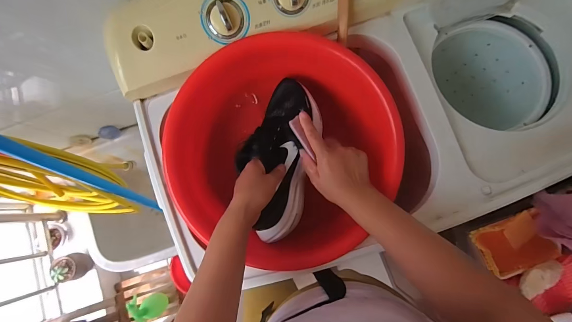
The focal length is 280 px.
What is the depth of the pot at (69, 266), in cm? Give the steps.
Edge pixels: (50, 274), (93, 260)
True span ≈ 16.9 cm
Span in pixels = √((93 - 50)² + (274 - 260)²) = 45 px
Distance from the camera = focal length × true span / span in pixels = 280 × 16.9 / 45 = 105.2 cm
